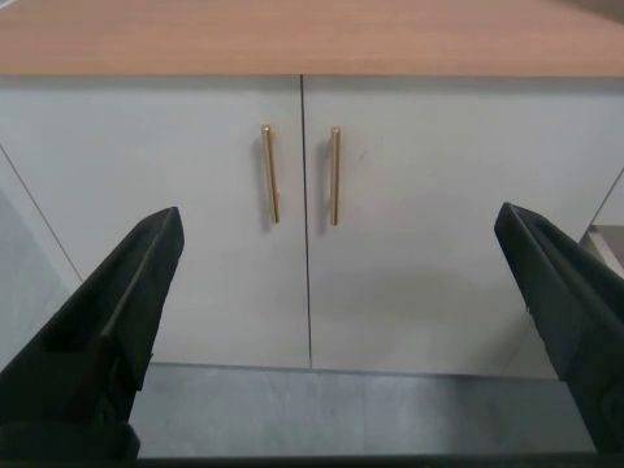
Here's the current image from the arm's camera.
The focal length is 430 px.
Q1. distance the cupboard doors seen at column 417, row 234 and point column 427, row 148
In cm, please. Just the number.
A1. 16.0

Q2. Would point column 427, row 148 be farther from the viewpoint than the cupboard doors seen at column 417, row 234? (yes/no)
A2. no

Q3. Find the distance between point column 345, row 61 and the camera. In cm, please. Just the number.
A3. 46.5

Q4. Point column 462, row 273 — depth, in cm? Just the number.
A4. 72.3

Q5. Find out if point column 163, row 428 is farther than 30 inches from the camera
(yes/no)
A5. yes

